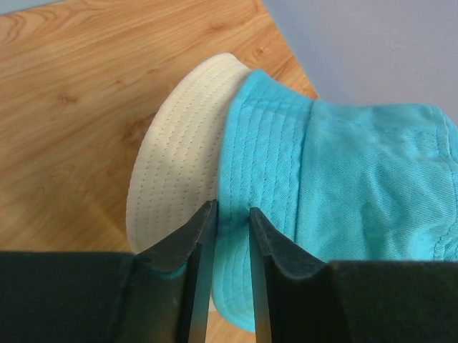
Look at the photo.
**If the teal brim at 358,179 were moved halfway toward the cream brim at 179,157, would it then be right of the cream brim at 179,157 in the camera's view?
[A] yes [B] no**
A

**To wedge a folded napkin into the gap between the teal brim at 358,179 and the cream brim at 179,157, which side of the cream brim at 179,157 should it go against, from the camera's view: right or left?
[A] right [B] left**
A

